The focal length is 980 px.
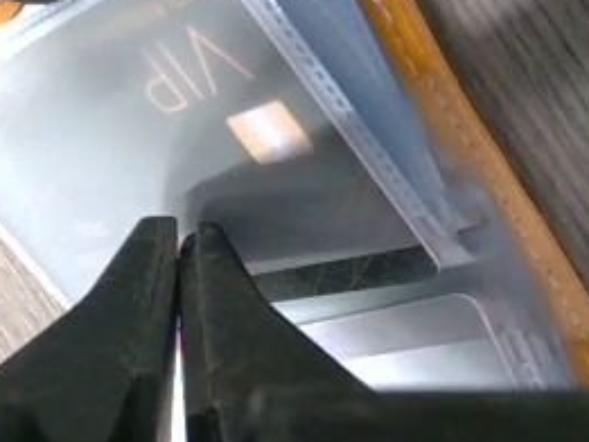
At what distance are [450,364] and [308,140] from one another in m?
0.038

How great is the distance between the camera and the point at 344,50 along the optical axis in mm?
123

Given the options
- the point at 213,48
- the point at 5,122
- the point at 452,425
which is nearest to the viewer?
the point at 452,425

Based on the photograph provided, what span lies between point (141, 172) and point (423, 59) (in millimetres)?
45

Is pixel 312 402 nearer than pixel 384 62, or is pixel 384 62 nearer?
pixel 312 402

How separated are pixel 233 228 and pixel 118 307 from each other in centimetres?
4.0

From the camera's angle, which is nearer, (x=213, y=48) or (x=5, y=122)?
(x=213, y=48)

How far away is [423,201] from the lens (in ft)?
0.413

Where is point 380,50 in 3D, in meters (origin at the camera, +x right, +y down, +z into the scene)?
(0.011, -0.022, 0.125)

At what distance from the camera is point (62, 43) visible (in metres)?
0.134

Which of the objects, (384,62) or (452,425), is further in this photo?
(384,62)

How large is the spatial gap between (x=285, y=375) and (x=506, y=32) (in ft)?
0.191

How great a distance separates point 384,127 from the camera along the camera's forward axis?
124mm

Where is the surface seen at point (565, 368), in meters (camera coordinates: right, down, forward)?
(0.036, 0.019, 0.137)

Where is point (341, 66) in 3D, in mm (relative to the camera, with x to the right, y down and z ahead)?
(6, -19, 121)

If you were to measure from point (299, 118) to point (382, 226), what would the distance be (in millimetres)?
18

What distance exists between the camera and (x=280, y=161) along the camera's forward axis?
13.0 centimetres

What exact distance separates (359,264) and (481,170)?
2.1cm

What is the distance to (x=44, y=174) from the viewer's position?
15.4 centimetres

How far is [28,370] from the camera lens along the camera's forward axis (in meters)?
0.087

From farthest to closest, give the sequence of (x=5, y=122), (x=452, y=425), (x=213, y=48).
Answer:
(x=5, y=122) > (x=213, y=48) > (x=452, y=425)

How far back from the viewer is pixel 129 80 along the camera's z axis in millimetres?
132

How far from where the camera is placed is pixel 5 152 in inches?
6.12
